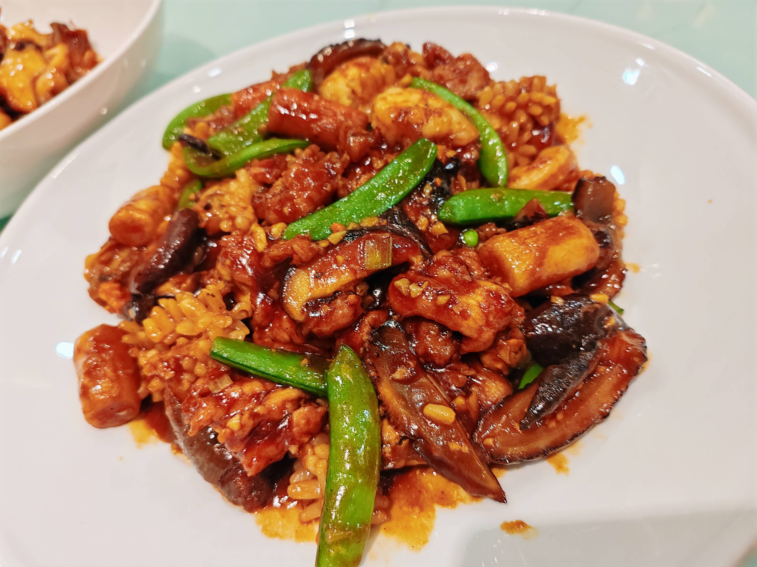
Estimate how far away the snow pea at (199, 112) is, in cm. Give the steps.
Edges: (162, 144), (230, 93)
Actual size: about 3.7 cm
Size in the image = sqrt((230 - 162)^2 + (144 - 93)^2) = 85 px
Focal length: about 590 px
Distance = focal length * actual size / size in the image = 590 * 3.7 / 85 = 25.7 cm
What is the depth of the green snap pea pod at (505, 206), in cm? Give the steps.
Edges: (438, 211), (571, 197)
Actual size: about 4.3 cm
Size in the image = sqrt((571 - 438)^2 + (211 - 197)^2) = 134 px
Distance = focal length * actual size / size in the image = 590 * 4.3 / 134 = 18.9 cm
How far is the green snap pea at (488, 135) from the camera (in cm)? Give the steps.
Edges: (418, 77), (504, 186)
Actual size: about 5.2 cm
Size in the image = sqrt((504 - 418)^2 + (186 - 77)^2) = 139 px
Distance = focal length * actual size / size in the image = 590 * 5.2 / 139 = 22.1 cm
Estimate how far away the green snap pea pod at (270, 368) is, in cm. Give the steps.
Edges: (212, 345), (325, 379)
Actual size: about 3.3 cm
Size in the image = sqrt((325 - 212)^2 + (379 - 345)^2) = 118 px
Distance = focal length * actual size / size in the image = 590 * 3.3 / 118 = 16.5 cm
